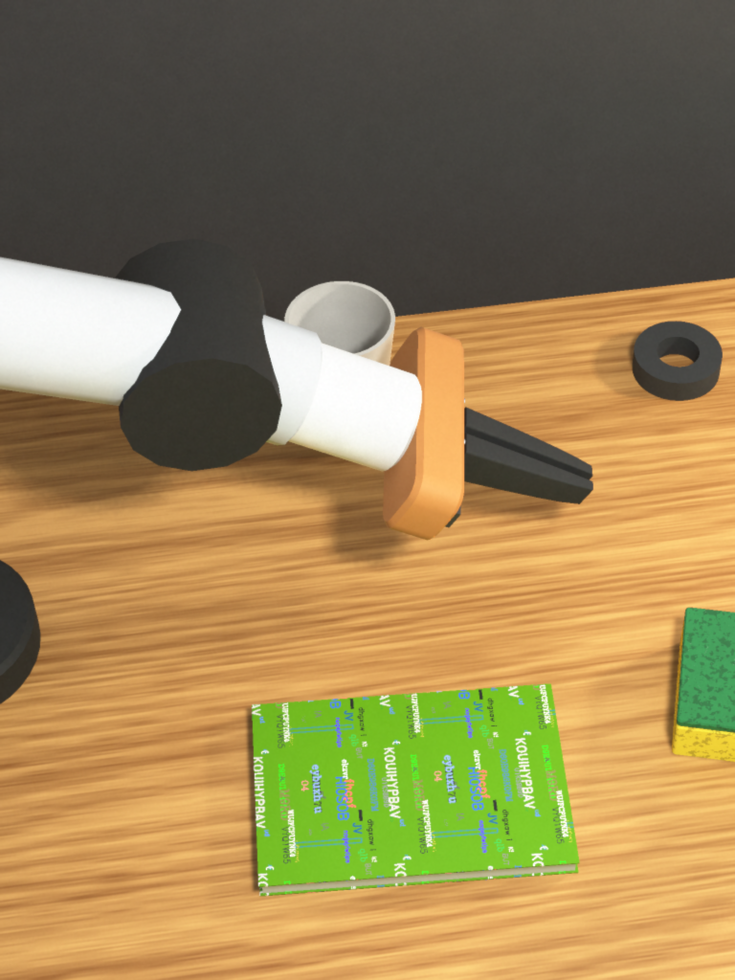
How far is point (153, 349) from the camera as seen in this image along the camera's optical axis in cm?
115.3

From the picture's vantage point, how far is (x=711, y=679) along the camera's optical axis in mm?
1252

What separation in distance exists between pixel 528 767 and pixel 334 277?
0.68 metres

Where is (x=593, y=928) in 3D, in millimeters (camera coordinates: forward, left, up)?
(1183, -137, -265)

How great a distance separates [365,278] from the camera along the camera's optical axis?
1799 mm

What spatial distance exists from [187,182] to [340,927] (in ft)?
2.43

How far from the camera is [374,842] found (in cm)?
121.1

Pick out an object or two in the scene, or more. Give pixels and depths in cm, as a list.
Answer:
- book (411,790): 123.5 cm

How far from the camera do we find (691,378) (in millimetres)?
1455

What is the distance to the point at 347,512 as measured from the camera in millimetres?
1402

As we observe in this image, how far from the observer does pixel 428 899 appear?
3.932 ft

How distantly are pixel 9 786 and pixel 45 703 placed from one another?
0.216 feet

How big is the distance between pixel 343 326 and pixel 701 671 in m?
0.37

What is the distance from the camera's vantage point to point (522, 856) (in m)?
1.20

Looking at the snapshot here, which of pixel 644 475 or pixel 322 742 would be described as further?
pixel 644 475

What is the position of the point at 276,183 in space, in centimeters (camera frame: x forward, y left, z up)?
(170.1, 7.9, 26.6)

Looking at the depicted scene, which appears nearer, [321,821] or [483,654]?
[321,821]

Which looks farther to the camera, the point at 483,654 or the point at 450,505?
the point at 483,654
